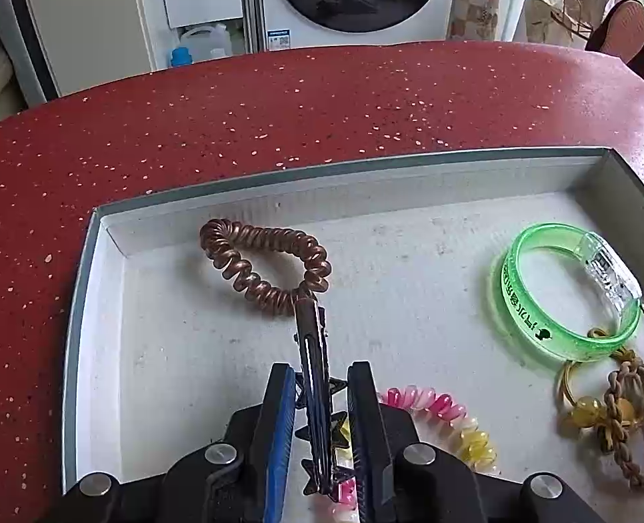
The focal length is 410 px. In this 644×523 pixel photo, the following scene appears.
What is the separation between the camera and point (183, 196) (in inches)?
6.87

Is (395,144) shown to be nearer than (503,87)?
Yes

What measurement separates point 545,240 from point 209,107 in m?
0.237

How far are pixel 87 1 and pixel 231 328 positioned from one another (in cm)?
88.6

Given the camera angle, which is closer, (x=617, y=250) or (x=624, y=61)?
(x=617, y=250)

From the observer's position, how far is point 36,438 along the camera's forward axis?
137mm

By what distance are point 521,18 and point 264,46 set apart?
0.748 metres

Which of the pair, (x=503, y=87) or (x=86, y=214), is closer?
(x=86, y=214)

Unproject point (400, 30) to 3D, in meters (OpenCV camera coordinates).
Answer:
(0.242, -0.717, 1.118)

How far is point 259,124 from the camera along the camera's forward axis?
0.261 m

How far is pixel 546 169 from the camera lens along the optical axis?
20.6 cm

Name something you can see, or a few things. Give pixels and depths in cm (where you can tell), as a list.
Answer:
- shallow white tray [351, 168]: 18.3 cm
- copper spiral hair tie [245, 268]

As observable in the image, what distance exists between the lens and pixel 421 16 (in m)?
1.092

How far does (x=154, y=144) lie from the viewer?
0.251m

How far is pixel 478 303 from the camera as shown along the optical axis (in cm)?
17.5

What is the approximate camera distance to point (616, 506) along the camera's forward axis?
0.115 metres

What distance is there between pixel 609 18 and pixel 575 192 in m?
0.768

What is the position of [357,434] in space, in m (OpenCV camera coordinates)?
(0.008, 0.040, 0.089)
